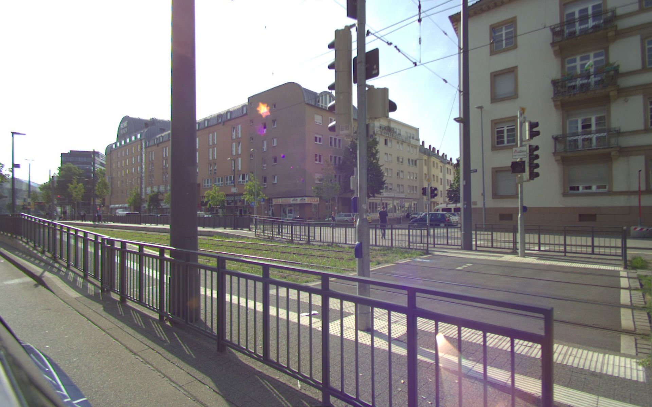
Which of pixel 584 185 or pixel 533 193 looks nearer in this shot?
pixel 584 185

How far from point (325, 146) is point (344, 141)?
15.5ft

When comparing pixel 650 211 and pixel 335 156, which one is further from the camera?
pixel 335 156

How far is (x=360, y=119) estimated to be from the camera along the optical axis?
13.4 ft

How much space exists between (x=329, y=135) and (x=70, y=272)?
145 feet

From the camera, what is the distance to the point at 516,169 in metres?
21.8

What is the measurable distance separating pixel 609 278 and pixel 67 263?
1183cm

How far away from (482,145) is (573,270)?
16.7m

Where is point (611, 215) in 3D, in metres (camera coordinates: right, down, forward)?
(15.97, 0.68, 18.61)

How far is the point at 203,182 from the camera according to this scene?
216ft

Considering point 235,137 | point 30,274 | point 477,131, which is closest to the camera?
point 30,274

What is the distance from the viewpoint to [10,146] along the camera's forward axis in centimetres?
1526

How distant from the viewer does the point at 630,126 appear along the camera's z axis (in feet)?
59.5

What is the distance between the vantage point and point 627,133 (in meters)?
18.2

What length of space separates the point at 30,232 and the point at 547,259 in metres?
16.1

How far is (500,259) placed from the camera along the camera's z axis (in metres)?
9.57

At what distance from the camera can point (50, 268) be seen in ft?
26.9

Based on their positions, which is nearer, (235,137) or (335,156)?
(335,156)

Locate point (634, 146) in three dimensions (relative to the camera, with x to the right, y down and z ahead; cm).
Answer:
(1664, -288, 1800)

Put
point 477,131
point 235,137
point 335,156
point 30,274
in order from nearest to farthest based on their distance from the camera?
point 30,274, point 477,131, point 335,156, point 235,137

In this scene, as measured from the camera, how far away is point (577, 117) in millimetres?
19900

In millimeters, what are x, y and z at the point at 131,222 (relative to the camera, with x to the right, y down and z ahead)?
(-20004, 2038, 35776)

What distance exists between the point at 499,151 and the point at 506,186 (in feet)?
7.36
